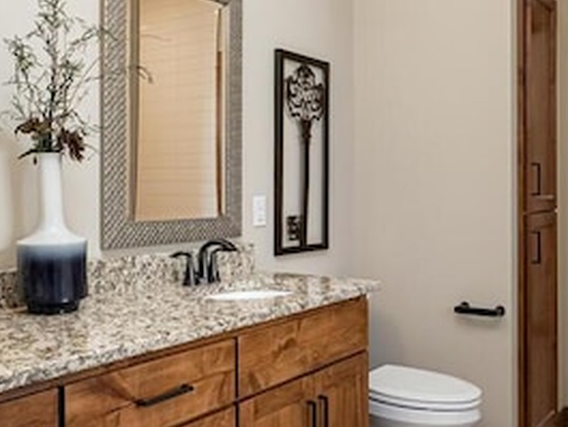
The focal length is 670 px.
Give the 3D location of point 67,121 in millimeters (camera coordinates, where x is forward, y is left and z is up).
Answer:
(1910, 603, 263)

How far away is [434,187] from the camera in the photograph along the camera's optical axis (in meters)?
2.98

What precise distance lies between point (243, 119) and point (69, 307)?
42.7 inches

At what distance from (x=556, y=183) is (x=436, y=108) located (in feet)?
2.68

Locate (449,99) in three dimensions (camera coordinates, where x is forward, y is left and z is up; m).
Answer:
(2.90, -0.73, 0.50)

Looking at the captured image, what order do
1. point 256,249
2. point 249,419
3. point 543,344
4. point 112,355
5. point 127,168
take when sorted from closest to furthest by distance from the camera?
1. point 112,355
2. point 249,419
3. point 127,168
4. point 256,249
5. point 543,344

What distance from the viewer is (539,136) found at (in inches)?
120

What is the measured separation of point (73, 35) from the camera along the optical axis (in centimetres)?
195

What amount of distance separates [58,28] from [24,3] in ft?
0.38

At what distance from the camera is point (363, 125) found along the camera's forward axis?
10.4 ft

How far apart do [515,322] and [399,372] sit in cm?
53

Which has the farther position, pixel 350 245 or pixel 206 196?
pixel 350 245

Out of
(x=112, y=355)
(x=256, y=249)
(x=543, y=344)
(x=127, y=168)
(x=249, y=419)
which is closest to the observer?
(x=112, y=355)

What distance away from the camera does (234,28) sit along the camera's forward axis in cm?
248

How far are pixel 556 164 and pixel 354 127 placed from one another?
40.4 inches

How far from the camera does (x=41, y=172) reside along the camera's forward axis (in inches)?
67.5

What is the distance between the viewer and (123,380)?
4.72ft

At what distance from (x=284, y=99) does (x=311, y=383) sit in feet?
3.93

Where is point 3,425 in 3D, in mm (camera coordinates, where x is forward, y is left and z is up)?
(1232, 488, -367)

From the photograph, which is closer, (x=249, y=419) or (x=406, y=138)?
(x=249, y=419)

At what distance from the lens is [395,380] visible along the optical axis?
2655 millimetres

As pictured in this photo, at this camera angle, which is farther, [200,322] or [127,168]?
[127,168]

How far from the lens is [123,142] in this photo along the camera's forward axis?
6.86 feet
